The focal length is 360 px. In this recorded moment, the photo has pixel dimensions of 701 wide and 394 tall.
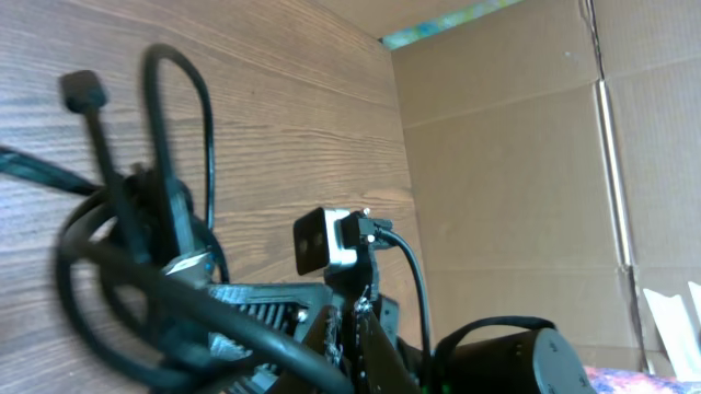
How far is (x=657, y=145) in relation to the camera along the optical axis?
67.1 centimetres

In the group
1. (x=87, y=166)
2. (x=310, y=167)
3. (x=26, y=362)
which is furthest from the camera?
(x=310, y=167)

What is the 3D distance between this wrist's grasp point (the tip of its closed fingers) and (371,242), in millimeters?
137

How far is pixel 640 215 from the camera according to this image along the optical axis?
695 mm

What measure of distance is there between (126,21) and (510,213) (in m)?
0.787

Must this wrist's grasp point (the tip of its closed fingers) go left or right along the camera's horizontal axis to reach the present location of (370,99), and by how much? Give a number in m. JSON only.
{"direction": "right", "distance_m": 0.044}

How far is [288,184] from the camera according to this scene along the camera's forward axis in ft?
1.799

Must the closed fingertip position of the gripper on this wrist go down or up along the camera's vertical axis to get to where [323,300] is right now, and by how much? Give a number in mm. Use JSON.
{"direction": "down", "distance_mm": 21}

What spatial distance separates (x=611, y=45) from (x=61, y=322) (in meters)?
0.946

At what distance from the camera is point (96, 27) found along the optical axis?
34.6 cm

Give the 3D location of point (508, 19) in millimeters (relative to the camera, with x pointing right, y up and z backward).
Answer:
(350, 398, -788)

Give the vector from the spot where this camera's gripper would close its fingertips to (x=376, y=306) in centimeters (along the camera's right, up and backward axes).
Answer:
(1.4, -2.3, -8.9)

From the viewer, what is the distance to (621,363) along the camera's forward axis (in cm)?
73.6

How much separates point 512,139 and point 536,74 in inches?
5.69

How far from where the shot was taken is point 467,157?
0.862 meters

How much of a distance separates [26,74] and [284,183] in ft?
1.011

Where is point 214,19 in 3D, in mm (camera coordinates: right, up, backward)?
(-182, 236, -467)

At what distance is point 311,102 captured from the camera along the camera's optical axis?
0.624 meters

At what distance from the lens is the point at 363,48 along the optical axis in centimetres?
81.0

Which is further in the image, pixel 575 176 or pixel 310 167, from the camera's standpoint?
pixel 575 176

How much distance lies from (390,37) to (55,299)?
84.5 centimetres

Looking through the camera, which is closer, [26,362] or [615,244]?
[26,362]

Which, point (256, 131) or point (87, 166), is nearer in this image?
point (87, 166)

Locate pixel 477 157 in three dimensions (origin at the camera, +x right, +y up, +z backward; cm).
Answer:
(29.9, 9.7, -85.0)

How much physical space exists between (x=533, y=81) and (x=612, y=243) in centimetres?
37.7

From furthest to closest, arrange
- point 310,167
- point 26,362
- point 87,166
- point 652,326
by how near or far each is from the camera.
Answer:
point 652,326, point 310,167, point 87,166, point 26,362

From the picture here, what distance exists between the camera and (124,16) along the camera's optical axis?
36.8 cm
